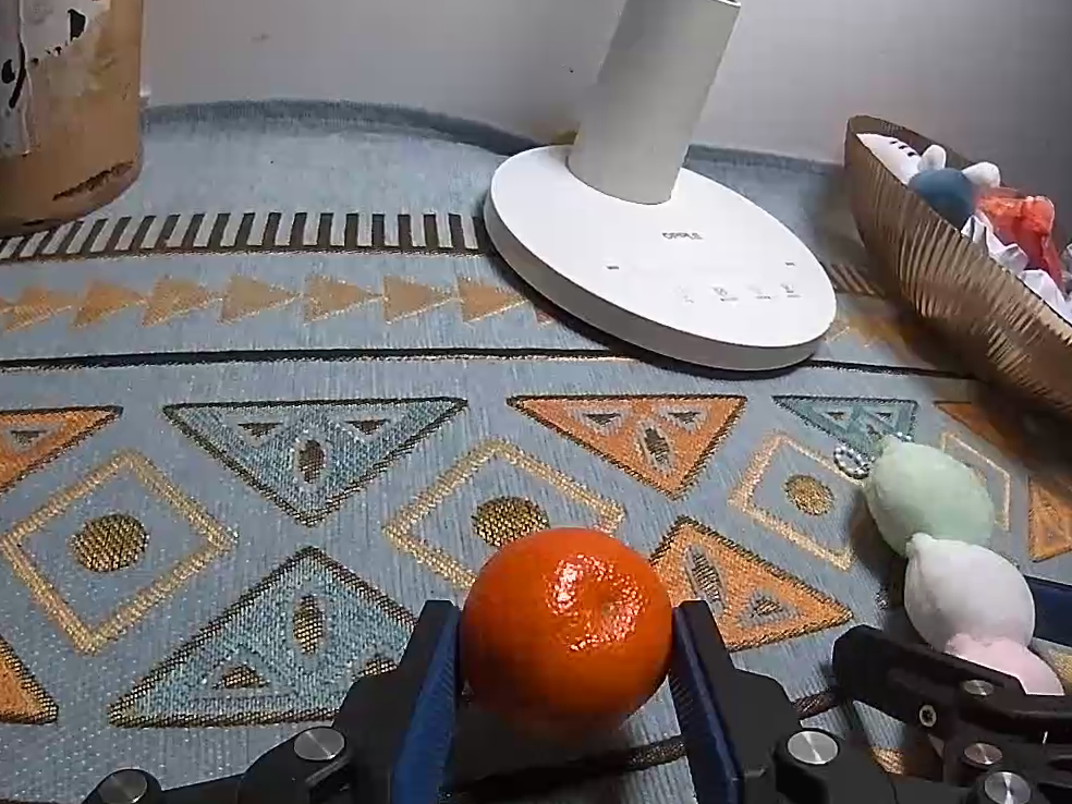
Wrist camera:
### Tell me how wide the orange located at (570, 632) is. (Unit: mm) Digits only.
35

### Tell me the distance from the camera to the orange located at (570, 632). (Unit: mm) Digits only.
103

